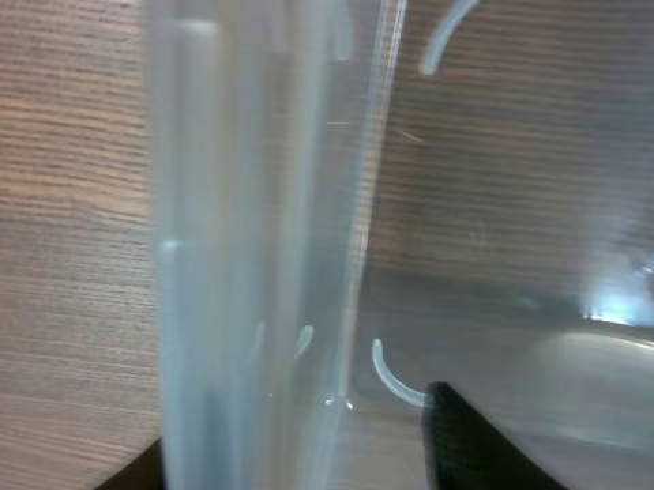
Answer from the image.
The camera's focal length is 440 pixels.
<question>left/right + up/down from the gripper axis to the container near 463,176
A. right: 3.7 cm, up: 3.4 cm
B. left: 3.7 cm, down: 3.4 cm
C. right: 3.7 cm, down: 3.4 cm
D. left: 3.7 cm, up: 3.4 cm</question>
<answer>A</answer>
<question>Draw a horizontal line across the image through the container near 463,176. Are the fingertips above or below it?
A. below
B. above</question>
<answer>A</answer>
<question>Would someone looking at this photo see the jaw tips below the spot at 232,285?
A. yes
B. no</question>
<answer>A</answer>
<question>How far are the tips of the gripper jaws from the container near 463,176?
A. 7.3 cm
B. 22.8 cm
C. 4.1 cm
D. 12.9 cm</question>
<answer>A</answer>
